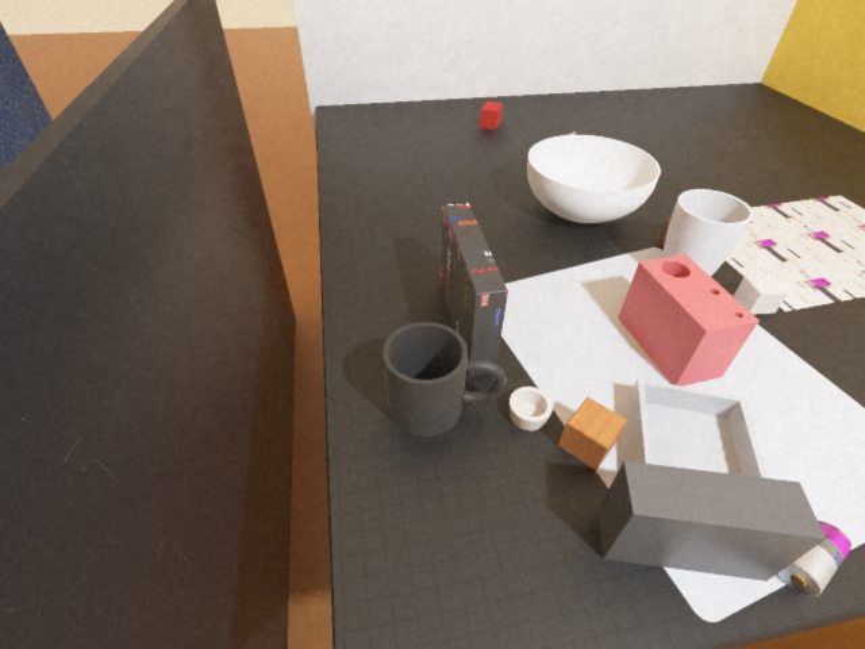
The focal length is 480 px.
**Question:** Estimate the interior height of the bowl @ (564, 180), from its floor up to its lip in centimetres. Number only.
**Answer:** 7.3

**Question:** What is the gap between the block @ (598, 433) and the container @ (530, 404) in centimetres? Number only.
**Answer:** 1.9

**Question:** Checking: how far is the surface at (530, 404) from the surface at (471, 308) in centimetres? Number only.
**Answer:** 10.8

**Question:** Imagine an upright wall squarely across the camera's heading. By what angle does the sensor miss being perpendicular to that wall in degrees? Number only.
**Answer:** 46

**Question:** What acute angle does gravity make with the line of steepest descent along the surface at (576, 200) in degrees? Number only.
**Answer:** 9

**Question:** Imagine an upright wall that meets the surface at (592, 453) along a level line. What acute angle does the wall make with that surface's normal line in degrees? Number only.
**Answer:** 90

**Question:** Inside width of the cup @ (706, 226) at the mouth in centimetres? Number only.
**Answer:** 7.0

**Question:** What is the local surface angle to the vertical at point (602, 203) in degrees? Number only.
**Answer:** 8

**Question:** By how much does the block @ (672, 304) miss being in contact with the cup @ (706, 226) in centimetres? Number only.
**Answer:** 4.3

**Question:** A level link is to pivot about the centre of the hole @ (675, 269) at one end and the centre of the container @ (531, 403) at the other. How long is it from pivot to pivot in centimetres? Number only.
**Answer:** 19.6

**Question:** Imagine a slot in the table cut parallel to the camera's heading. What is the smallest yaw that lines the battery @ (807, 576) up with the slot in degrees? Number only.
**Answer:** 53

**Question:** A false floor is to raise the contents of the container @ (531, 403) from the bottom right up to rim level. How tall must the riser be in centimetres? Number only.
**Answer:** 1.6

